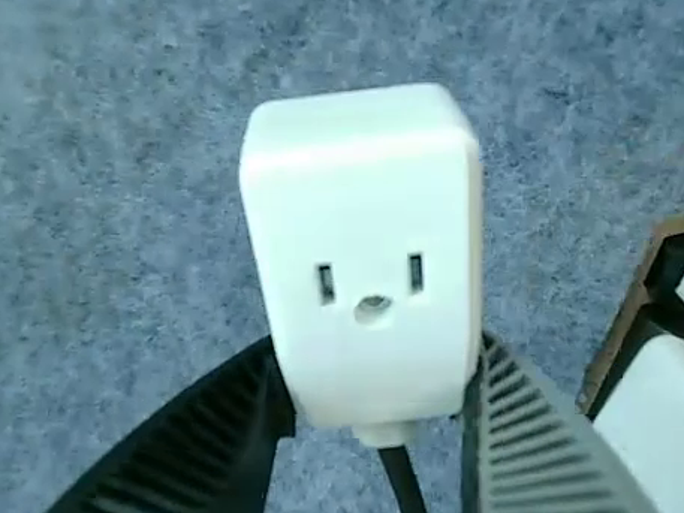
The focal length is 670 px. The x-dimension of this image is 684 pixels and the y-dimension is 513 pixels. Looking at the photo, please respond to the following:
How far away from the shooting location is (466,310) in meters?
0.106

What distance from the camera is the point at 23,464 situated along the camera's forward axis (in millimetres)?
193

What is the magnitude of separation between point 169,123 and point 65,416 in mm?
89

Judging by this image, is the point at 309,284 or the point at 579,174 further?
the point at 579,174

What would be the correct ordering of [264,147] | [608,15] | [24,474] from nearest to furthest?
[264,147] → [608,15] → [24,474]

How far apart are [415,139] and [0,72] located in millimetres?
106

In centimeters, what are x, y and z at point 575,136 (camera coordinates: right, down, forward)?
(5.1, -2.6, 14.9)

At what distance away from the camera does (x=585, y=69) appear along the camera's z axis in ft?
0.472

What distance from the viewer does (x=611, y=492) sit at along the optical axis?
88 millimetres

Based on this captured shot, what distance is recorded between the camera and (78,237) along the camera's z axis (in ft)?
0.537

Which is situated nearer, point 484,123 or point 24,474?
point 484,123

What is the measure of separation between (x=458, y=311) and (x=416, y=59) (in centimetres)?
6.4

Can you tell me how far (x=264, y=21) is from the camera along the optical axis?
14.3 centimetres

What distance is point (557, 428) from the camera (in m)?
0.100

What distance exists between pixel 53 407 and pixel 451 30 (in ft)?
0.463

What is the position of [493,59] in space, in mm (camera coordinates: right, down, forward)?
(32, -42, 144)

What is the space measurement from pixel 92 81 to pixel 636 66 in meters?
0.117

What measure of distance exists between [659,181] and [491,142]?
3.9 centimetres

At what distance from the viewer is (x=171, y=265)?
166 millimetres

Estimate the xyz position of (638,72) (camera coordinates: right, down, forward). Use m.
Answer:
(0.062, -0.039, 0.144)

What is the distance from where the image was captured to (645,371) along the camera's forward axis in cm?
15.4

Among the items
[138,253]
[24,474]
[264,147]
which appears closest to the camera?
[264,147]

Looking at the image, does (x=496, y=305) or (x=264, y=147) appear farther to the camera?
(x=496, y=305)
